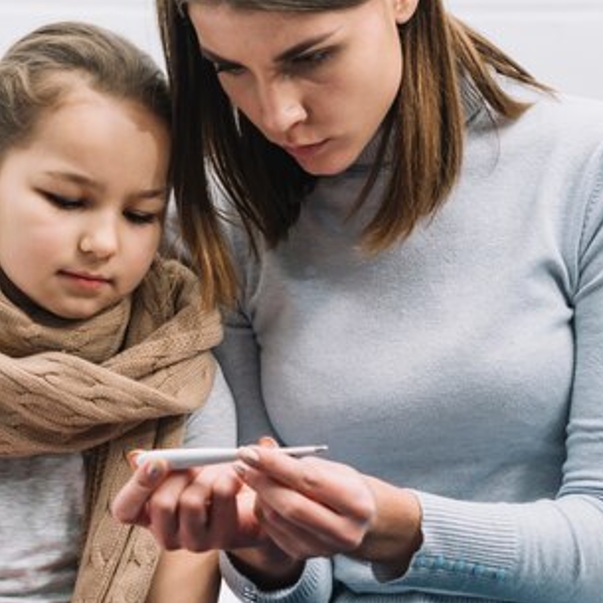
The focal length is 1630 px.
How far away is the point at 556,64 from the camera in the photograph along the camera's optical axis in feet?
7.99

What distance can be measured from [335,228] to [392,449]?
0.19m

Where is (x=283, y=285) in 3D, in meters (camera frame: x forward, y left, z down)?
(1.38, 0.02, -0.01)

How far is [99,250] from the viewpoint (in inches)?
50.2

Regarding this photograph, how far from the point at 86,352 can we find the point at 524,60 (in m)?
1.29

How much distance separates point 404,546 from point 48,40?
0.51 m

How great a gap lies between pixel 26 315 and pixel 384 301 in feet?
0.96

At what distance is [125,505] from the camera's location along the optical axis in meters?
1.12

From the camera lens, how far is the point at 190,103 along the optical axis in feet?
4.38

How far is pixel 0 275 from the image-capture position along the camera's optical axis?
1.36 m

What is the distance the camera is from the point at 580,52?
2437 mm

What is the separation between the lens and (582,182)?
4.33 feet

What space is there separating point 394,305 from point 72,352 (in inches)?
10.4

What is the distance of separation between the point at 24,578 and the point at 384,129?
1.55 feet

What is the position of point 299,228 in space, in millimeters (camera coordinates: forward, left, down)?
(1392, 2, -62)

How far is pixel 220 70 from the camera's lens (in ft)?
4.20

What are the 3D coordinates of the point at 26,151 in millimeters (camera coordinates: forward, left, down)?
(1299, 219, -120)

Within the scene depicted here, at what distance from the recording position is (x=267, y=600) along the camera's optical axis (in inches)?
49.8
